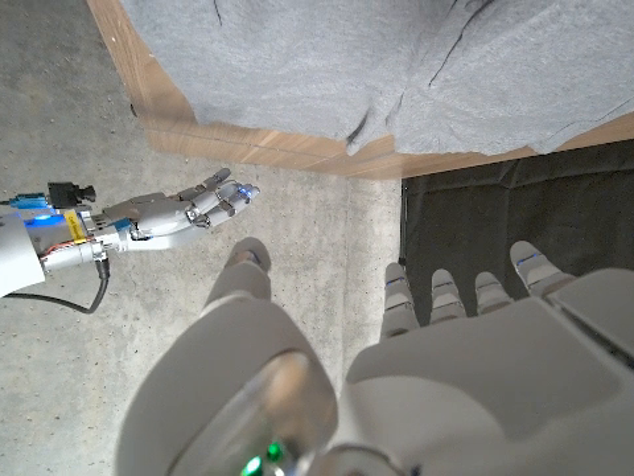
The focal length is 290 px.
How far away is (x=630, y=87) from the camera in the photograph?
0.259m

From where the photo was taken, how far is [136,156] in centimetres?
86.2

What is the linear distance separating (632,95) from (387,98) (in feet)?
0.851

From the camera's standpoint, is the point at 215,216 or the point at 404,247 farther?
the point at 404,247

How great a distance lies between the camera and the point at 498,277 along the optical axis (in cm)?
63.7

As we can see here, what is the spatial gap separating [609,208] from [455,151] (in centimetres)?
28.5

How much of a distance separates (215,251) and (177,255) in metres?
0.093

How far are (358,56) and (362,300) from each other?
0.835 metres

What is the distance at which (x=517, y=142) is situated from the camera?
1.484 feet

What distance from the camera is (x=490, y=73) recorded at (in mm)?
281

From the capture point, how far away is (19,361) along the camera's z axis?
2.454 ft

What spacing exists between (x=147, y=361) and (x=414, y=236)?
82.4 cm

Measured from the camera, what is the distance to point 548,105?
0.323m

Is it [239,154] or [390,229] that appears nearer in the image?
[239,154]

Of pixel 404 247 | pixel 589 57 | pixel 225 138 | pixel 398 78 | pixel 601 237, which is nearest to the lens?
pixel 589 57

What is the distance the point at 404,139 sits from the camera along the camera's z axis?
0.442 metres

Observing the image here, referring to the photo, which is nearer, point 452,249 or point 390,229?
point 452,249

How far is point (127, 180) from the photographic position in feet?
2.811

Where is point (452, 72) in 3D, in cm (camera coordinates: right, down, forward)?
(13.8, -15.4, 28.7)

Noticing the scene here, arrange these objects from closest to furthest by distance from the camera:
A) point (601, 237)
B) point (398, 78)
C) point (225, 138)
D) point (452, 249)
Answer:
1. point (398, 78)
2. point (601, 237)
3. point (225, 138)
4. point (452, 249)

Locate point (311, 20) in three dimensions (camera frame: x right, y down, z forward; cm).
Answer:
(-0.3, -16.6, 25.4)

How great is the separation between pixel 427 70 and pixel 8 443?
108.8 centimetres

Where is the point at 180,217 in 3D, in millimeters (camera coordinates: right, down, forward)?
(-180, -24, 427)
